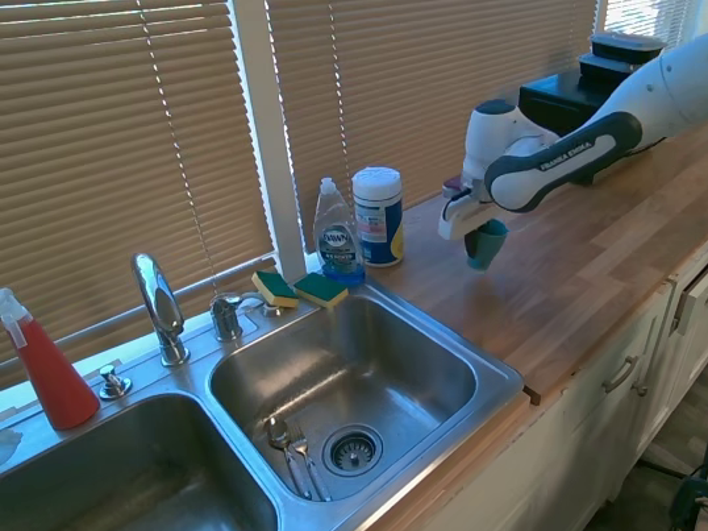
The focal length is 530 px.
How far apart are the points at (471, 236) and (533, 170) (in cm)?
29.5
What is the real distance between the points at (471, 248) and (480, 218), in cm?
8.9
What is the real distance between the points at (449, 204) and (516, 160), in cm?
18.1
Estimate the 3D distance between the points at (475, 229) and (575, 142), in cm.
34.6
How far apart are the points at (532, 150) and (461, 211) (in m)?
0.18
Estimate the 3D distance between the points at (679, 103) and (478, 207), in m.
0.41
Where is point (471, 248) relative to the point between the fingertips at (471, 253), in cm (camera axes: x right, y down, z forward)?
-0.3, -1.2, -2.7
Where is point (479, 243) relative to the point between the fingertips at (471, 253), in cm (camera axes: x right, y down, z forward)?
1.4, -2.3, -2.4
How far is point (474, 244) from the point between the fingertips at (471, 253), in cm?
4.2
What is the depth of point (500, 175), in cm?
83.6
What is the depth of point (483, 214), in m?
1.04
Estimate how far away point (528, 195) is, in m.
0.83
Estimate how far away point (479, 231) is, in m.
1.08
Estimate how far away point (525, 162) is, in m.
0.82
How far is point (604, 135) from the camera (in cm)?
74.6
